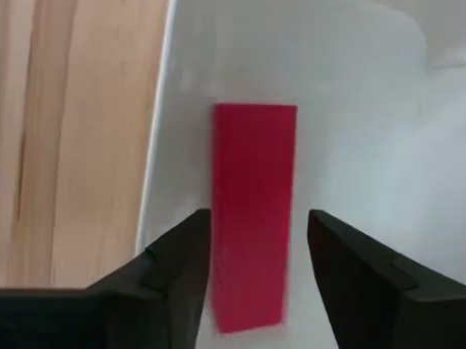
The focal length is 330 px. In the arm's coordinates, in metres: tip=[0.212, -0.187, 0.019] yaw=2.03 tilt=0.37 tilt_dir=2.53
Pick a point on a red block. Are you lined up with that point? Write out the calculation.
Red block: pixel (253, 212)
Going straight down, the gripper lands at: (252, 216)
Offset right in the image ~ 0.000 m
Offset up in the image ~ 0.001 m
Image right, in the arm's axes = (cos(yaw), sin(yaw)) = (cos(2.03), sin(2.03)) = (-0.443, 0.896)
Image up, in the arm's axes = (-sin(yaw), cos(yaw)) = (-0.896, -0.443)
Move = offset right * image right + offset up * image up = 0.000 * (-0.443, 0.896) + 0.001 * (-0.896, -0.443) = (-0.001, 0.000) m
Target = tip + move = (0.212, -0.187) + (-0.001, 0.000) = (0.211, -0.187) m
Length of the move = sqrt((-0.001)**2 + 0.000**2) = 0.001 m
Lined up (within 0.02 m)? 0.001 < 0.02, so yes
